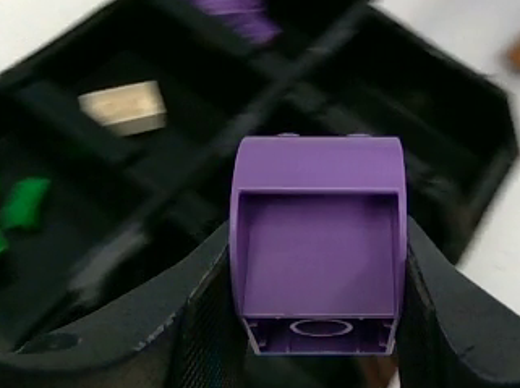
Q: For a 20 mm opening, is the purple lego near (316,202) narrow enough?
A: No
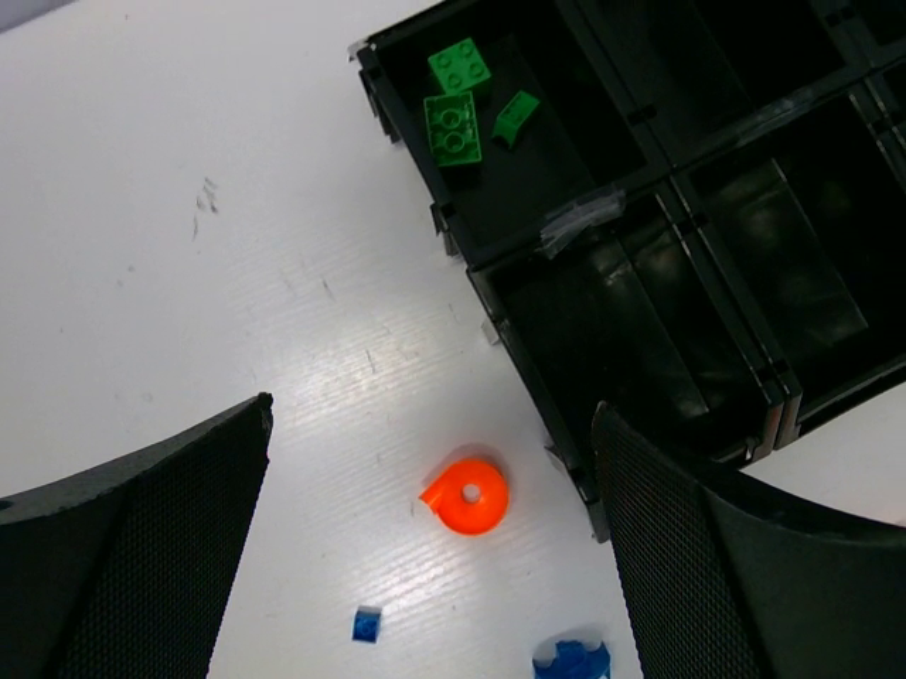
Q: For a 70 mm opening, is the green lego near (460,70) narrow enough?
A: Yes
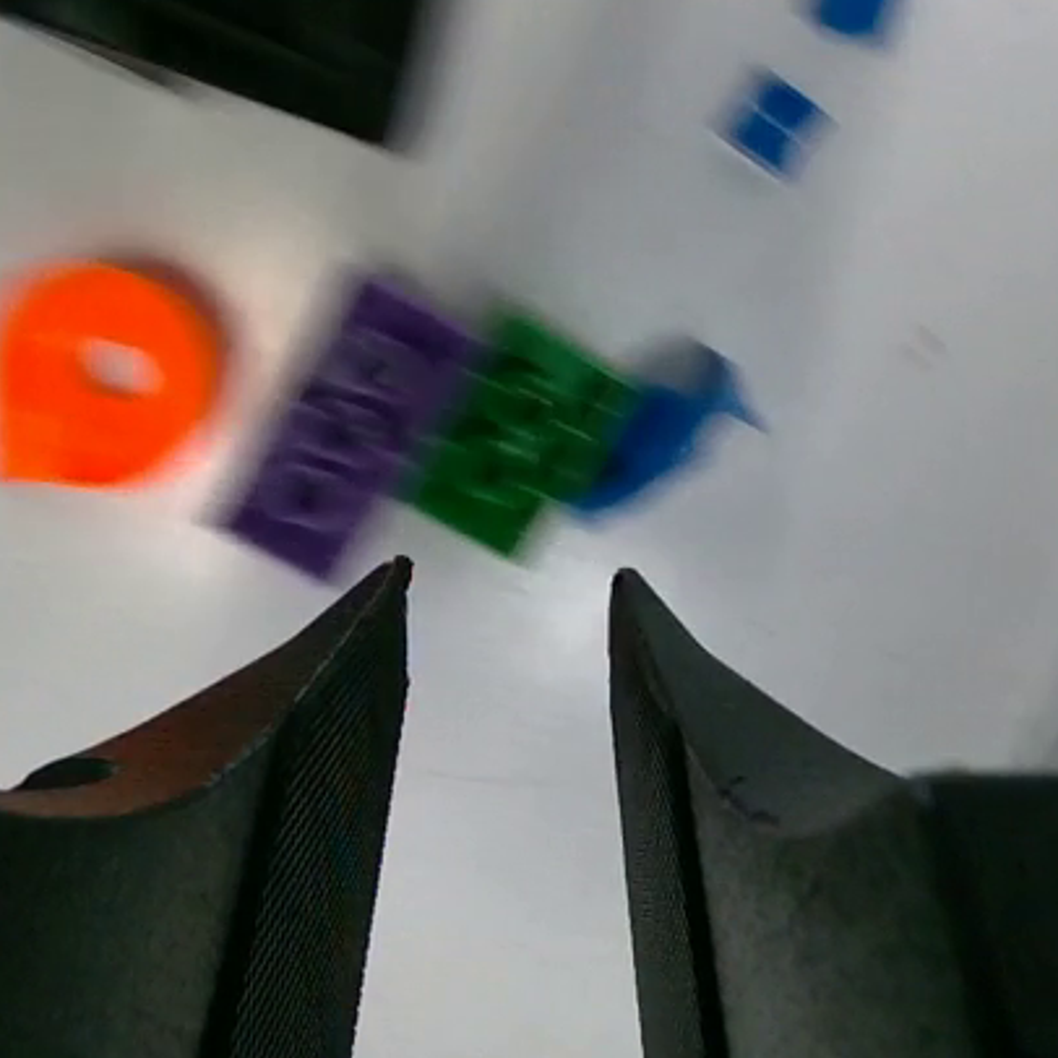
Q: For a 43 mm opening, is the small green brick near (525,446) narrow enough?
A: Yes
